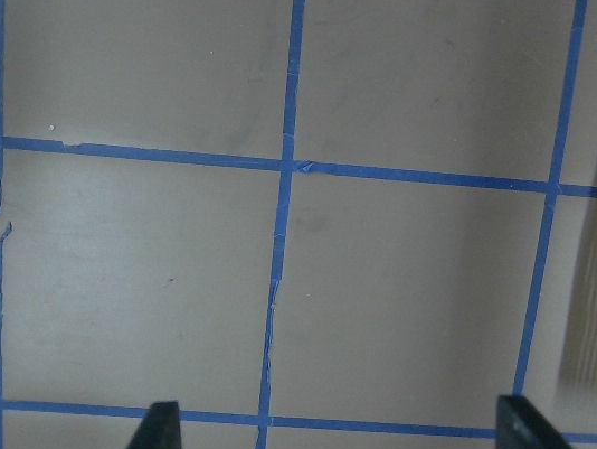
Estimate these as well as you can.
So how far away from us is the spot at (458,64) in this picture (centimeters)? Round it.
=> Depth: 43 cm.
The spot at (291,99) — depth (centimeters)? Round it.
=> The camera is 44 cm from the spot at (291,99).
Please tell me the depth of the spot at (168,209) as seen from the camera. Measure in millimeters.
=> Depth: 449 mm.
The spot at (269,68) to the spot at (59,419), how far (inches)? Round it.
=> Straight line: 15 in.
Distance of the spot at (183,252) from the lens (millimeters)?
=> Its depth is about 456 mm.
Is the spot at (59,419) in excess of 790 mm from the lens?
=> nope
